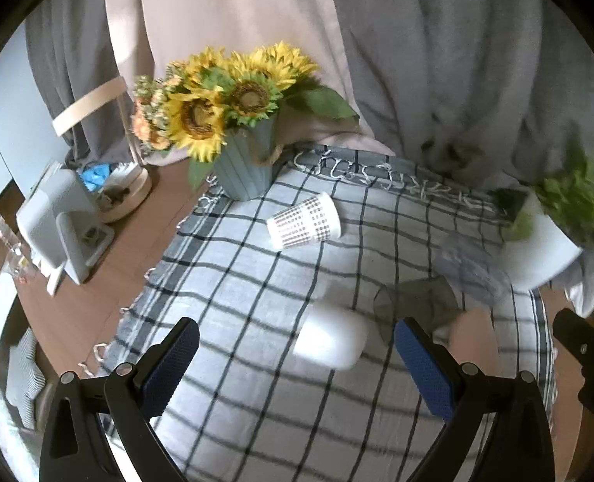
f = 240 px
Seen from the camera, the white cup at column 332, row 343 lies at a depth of 21.3 centimetres.
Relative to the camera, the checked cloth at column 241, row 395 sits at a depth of 22.7 centimetres.
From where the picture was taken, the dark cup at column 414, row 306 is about 27.1 centimetres away.
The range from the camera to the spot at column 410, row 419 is 19.4 centimetres.
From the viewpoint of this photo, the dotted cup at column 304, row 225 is 32.0 centimetres away.
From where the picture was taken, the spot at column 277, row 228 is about 32.1 centimetres away.
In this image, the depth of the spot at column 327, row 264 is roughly 33.8 centimetres.
